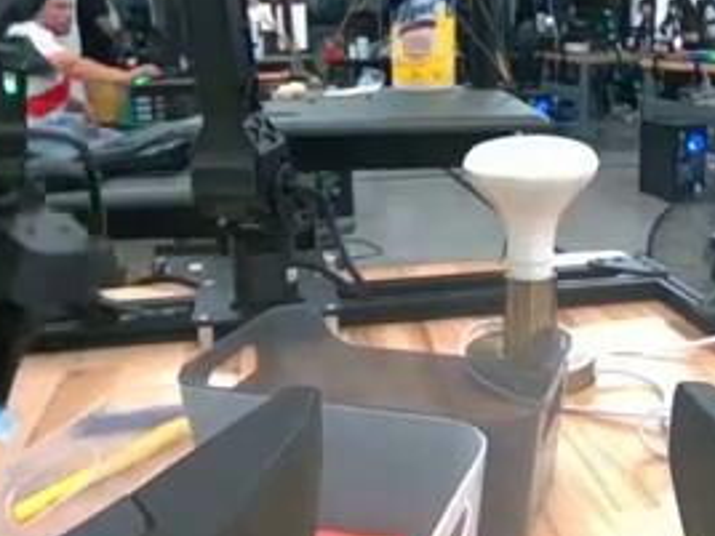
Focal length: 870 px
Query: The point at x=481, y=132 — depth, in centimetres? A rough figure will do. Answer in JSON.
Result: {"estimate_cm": 102}
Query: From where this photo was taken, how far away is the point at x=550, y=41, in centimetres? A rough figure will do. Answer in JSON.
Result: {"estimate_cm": 536}
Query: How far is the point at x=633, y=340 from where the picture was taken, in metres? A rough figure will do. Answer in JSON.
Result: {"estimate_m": 0.70}
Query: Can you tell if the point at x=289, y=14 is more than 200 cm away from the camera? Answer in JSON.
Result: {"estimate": true}
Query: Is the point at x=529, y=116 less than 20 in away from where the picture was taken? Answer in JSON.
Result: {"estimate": false}
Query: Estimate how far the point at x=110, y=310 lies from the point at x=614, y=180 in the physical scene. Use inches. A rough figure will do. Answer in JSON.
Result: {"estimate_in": 201}
